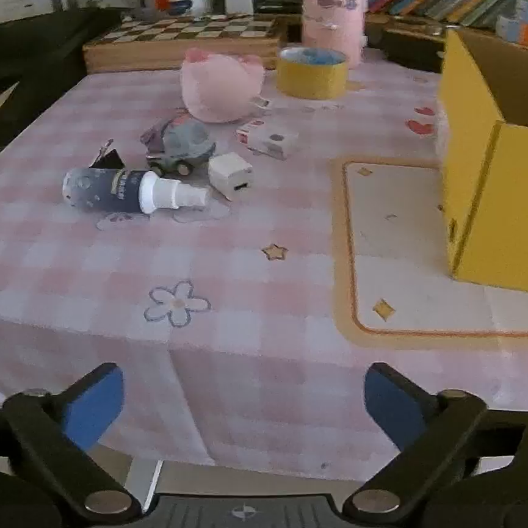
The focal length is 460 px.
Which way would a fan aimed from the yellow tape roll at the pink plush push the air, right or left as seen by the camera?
Left
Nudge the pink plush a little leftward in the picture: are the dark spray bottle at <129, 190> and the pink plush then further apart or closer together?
Closer together
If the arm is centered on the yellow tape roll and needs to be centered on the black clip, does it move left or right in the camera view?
Left
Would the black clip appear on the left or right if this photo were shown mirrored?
Right
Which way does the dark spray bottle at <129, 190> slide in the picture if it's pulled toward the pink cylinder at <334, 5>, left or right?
Right
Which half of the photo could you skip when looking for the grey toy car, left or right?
Right
